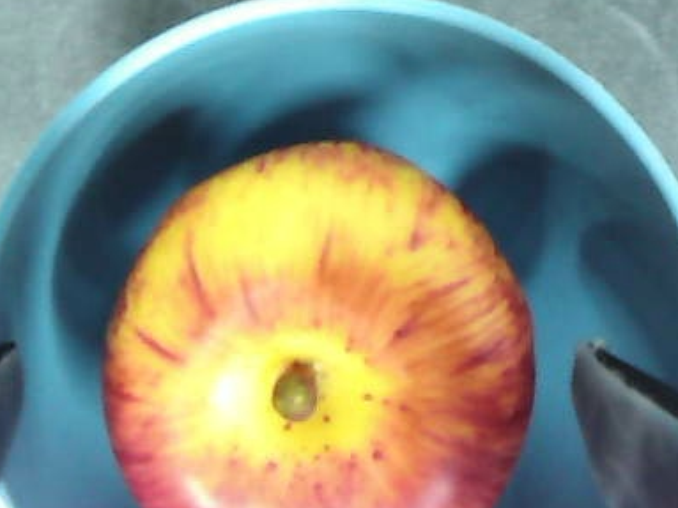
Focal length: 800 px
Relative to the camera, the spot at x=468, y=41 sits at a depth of 13.1 cm.
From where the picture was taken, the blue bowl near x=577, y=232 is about 15.9 cm away.
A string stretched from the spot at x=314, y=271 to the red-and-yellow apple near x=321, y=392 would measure 1.9 cm.
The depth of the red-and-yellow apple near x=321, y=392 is 12.3 cm.
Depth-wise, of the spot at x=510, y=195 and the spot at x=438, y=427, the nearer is the spot at x=438, y=427.
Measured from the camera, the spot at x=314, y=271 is 11.8 cm away.
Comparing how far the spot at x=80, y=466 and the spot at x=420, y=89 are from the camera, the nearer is the spot at x=80, y=466.
